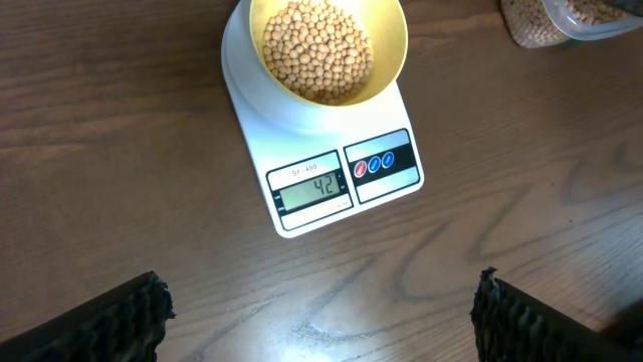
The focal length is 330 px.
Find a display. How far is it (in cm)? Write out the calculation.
Pixel: (319, 187)
Edges: (284, 200), (337, 181)
Size in pixels = sqrt((337 - 284)^2 + (200 - 181)^2) = 56 px
Actual size ≈ 5.0 cm
Distance = focal length * actual size / size in pixels = 330 * 5.0 / 56 = 29.5 cm
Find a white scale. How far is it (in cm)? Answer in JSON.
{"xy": [336, 157], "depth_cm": 29.4}
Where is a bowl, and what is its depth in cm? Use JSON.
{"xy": [392, 23], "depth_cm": 25.9}
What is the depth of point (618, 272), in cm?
38.4
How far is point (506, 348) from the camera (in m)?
0.084
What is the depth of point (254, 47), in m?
0.220
